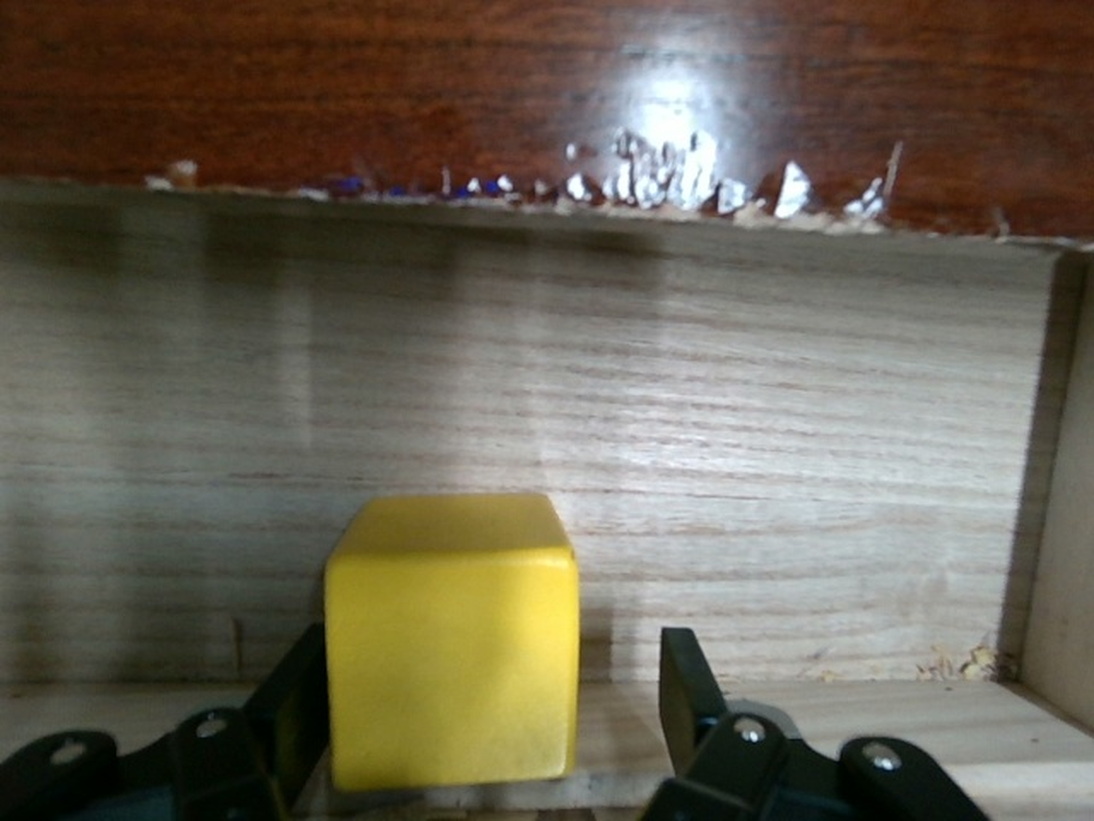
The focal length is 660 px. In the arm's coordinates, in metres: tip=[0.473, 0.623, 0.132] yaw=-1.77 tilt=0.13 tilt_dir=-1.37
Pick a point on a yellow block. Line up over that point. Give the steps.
Yellow block: at (453, 659)
Going straight down, the gripper lands at: (507, 654)
Offset right in the image ≈ -0.012 m
Offset up in the image ≈ 0.015 m
Image right, in the arm's axes = (cos(yaw), sin(yaw)) = (cos(-1.77), sin(-1.77)) = (-0.198, -0.980)
Image up, in the arm's axes = (-sin(yaw), cos(yaw)) = (0.980, -0.198)
Move = offset right × image right + offset up × image up = -0.012 × (-0.198, -0.980) + 0.015 × (0.980, -0.198) = (0.017, 0.009) m
New position = tip + move = (0.473, 0.623) + (0.017, 0.009) = (0.490, 0.632) m
Length of the move = √(0.017² + 0.009²) = 0.019 m
Lined up already (within 0.02 m)? 0.019 < 0.02, so yes
